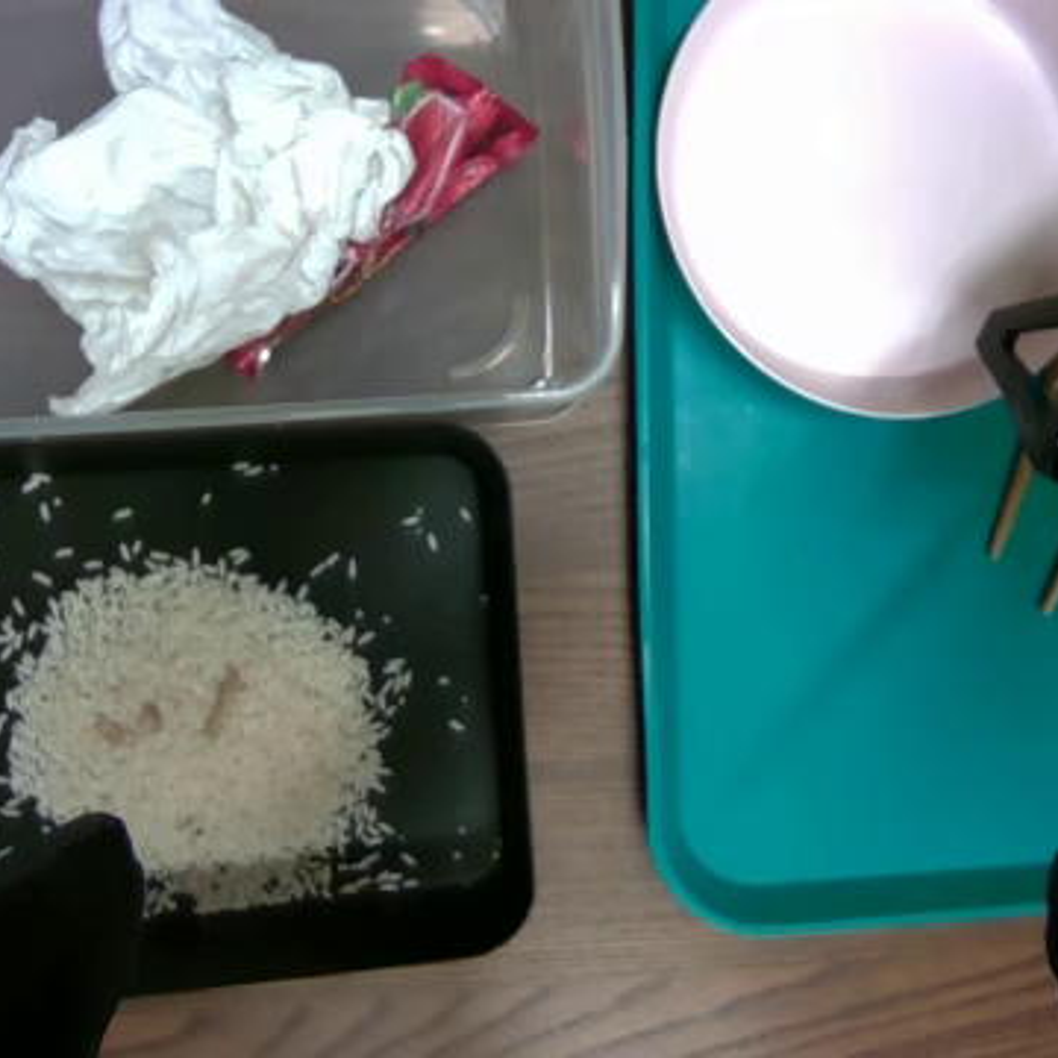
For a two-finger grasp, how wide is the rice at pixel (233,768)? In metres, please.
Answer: 0.132
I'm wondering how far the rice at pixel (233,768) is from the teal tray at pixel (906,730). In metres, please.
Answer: 0.264
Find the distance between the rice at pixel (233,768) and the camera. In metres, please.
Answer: 0.354
